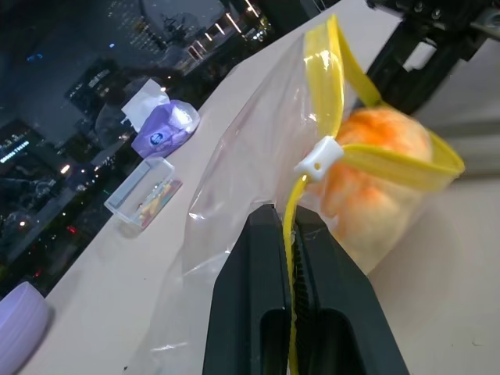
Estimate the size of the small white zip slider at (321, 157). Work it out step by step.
True span ≈ 1.2 cm
Edges: (306, 174), (336, 142)
Apparent span = √((336 - 306)² + (174 - 142)²) = 44 px
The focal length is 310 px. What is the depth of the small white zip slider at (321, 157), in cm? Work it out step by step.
Distance = focal length · true span / apparent span = 310 · 1.2 / 44 = 8.5 cm
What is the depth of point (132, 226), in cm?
45.2
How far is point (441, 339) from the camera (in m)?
0.115
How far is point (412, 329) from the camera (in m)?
0.123
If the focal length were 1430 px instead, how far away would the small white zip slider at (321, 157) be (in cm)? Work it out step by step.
Distance = focal length · true span / apparent span = 1430 · 1.2 / 44 = 39.0 cm
